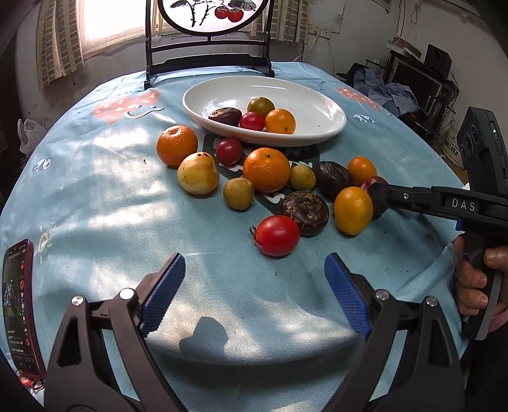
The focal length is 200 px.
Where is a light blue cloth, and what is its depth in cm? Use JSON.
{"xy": [254, 332], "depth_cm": 10.4}
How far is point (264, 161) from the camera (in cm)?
16.9
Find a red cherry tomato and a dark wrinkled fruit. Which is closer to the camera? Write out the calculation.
Red cherry tomato: at (277, 234), depth ~ 13.2 cm
Dark wrinkled fruit: at (304, 206), depth ~ 15.3 cm
Depths: 13.2 < 15.3
Answer: red cherry tomato
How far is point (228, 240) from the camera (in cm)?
15.0
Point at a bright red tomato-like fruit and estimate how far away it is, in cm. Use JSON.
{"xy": [253, 120], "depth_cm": 22.0}
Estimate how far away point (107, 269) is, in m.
0.115
